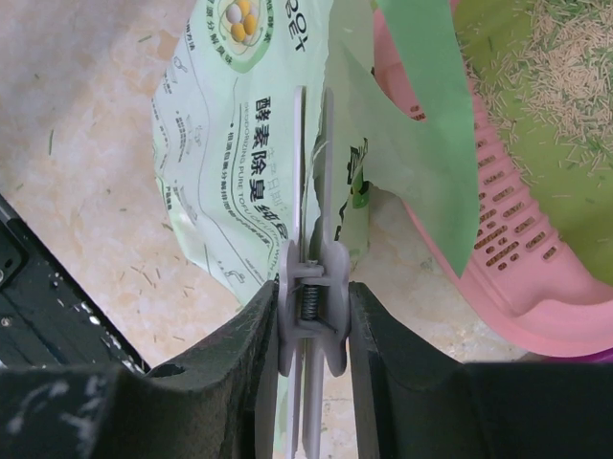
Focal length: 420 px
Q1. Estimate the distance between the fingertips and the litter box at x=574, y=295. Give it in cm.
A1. 18.9 centimetres

